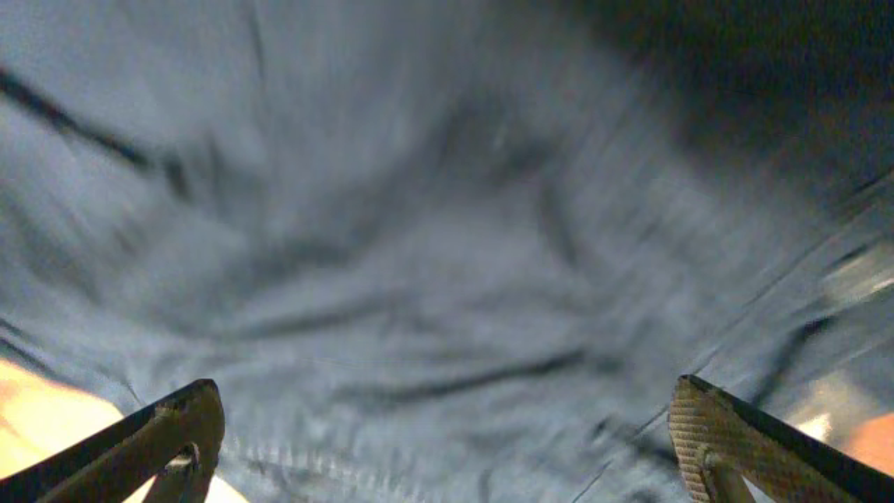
* **the garment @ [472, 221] distance along gripper axis:** 3.8 in
* **horizontal and vertical fingertip correction for the garment:** right by 0.4 in and up by 0.3 in
